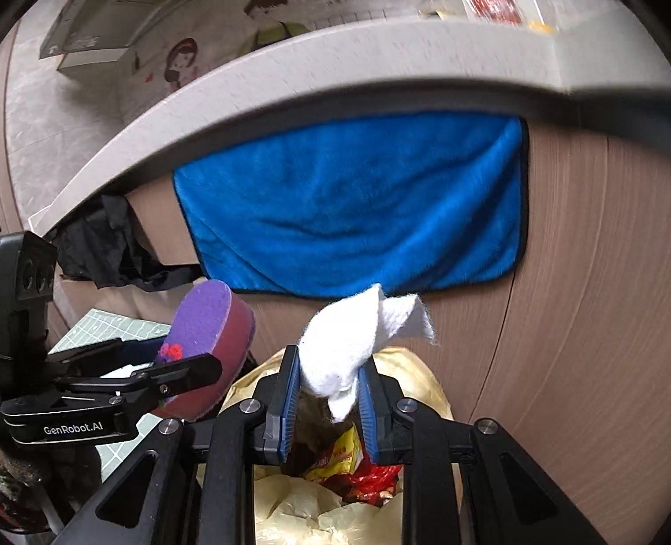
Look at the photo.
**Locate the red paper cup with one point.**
Not in the image

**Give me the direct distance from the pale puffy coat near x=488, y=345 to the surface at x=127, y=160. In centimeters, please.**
Pale puffy coat not visible

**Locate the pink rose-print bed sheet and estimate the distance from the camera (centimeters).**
Not in this picture

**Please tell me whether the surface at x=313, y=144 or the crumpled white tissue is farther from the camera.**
The surface at x=313, y=144

